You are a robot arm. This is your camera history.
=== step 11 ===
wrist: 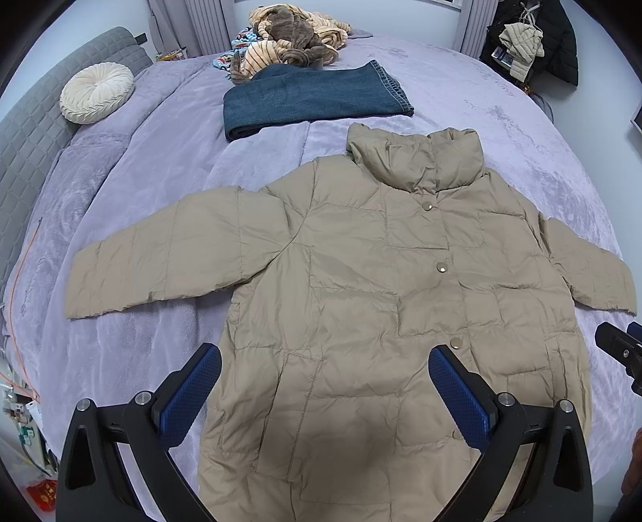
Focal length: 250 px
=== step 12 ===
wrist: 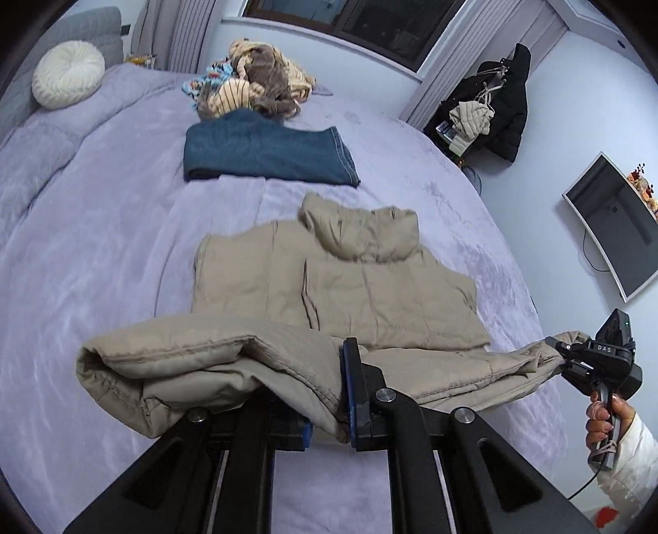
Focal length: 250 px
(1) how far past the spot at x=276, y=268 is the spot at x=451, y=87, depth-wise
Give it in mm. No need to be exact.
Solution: 918
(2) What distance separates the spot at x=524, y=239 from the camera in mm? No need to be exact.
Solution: 1306
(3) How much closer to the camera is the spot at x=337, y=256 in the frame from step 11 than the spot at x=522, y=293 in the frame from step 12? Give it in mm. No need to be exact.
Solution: 363
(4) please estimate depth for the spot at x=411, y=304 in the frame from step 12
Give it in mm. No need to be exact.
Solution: 403
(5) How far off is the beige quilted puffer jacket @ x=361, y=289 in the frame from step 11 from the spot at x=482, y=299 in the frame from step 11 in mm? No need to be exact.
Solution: 160
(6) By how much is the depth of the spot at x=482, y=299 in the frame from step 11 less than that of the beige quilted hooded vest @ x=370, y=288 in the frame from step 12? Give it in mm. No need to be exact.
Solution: 143
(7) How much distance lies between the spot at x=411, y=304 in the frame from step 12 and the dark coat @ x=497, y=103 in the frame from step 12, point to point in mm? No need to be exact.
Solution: 1806
